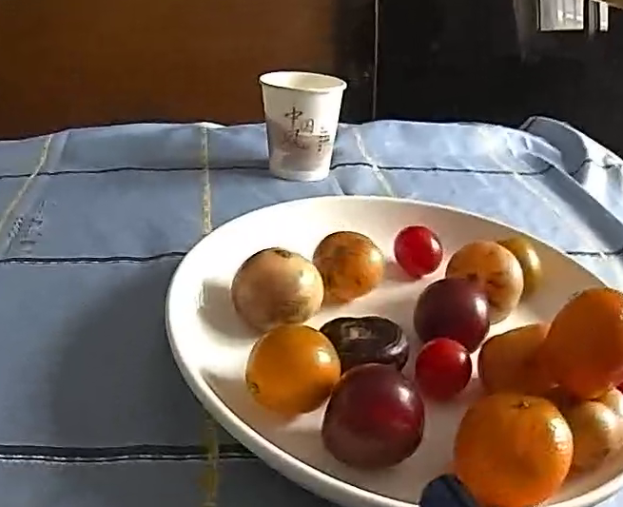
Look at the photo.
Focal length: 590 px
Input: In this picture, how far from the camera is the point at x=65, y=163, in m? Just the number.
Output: 0.516
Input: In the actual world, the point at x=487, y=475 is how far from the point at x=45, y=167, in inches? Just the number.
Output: 18.4
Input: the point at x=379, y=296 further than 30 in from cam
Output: No.
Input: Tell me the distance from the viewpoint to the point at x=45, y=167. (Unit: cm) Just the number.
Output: 50.3
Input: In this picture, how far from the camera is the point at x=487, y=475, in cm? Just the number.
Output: 19.4
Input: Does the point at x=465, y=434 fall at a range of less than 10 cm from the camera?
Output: No.
